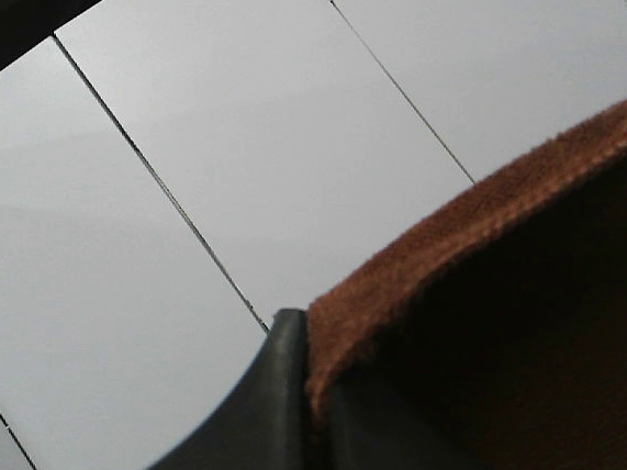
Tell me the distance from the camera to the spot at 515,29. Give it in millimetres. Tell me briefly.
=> Looks like 615 mm.
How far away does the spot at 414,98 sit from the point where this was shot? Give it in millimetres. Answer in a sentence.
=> I'd say 607 mm.
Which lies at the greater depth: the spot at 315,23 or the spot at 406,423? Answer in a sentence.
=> The farther one is the spot at 315,23.
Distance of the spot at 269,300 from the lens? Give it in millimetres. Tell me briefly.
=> 586 mm or so.
